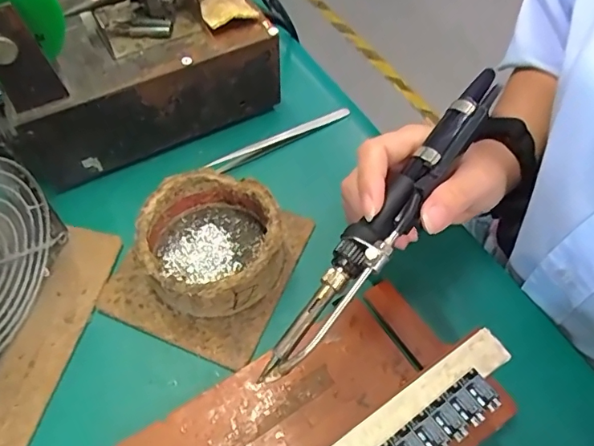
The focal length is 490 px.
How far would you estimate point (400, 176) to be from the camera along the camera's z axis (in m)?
0.26

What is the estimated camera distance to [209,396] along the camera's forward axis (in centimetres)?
26.1

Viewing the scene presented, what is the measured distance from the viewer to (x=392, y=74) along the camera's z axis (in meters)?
1.49

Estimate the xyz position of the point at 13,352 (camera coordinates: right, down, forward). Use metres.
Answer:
(-0.161, 0.073, 0.276)

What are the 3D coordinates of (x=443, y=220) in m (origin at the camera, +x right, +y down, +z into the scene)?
(0.074, -0.001, 0.246)

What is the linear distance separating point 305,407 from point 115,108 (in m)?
0.21

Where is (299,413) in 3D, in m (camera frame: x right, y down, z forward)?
(0.001, 0.100, 0.256)

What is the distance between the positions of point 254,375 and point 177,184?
122mm

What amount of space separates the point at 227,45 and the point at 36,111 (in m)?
0.12

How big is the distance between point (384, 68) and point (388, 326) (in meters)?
1.35

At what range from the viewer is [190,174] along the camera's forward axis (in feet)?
0.98

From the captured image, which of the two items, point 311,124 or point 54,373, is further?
point 311,124

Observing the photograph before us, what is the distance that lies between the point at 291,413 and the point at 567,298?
0.16 metres

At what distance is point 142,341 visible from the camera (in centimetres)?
28.4

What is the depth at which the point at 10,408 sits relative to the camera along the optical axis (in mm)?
261

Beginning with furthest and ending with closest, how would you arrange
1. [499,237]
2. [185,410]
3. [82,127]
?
[499,237] → [82,127] → [185,410]

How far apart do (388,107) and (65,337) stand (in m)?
1.67

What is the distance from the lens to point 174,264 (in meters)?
0.30

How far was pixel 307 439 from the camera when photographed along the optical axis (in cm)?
24.9

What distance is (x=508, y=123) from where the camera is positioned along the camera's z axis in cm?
32.5

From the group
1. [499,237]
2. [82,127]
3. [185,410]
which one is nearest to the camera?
[185,410]

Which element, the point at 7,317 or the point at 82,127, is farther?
the point at 82,127

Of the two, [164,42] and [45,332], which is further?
[164,42]
